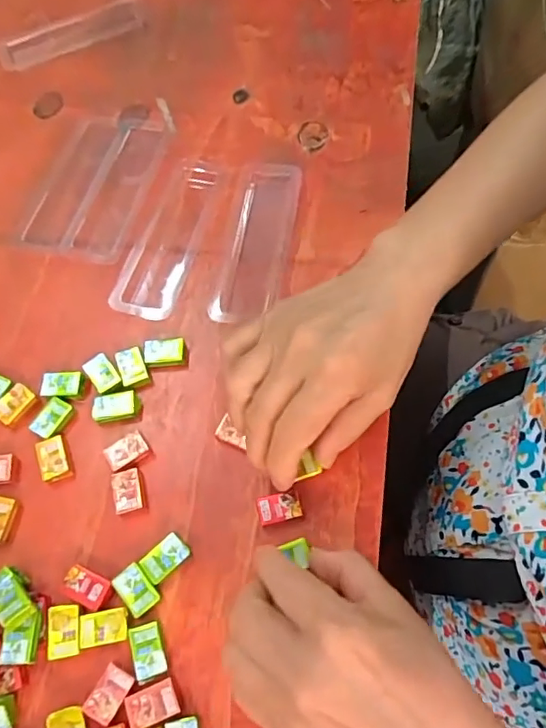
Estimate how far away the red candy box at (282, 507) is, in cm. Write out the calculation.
Edge pixels: (258, 513), (300, 502)
Real span ≈ 2.5 cm
Apparent span = sqrt((300 - 258)^2 + (513 - 502)^2) = 43 px
Focal length ≈ 520 px
Distance from the camera = focal length * real span / apparent span = 520 * 2.5 / 43 = 30.2 cm
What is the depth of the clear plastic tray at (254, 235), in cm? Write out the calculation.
Edge pixels: (284, 165), (236, 323)
Real span ≈ 12.0 cm
Apparent span = sqrt((284 - 236)^2 + (323 - 165)^2) = 165 px
Distance from the camera = focal length * real span / apparent span = 520 * 12.0 / 165 = 37.8 cm
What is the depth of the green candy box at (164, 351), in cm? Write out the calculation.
Edge pixels: (142, 352), (187, 352)
Real span ≈ 2.9 cm
Apparent span = 187 - 142 = 45 px
Distance from the camera = focal length * real span / apparent span = 520 * 2.9 / 45 = 33.5 cm
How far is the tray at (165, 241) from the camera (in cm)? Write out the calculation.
Edge pixels: (203, 162), (135, 316)
Real span ≈ 12.4 cm
Apparent span = sqrt((203 - 135)^2 + (316 - 162)^2) = 168 px
Distance from the camera = focal length * real span / apparent span = 520 * 12.4 / 168 = 38.4 cm
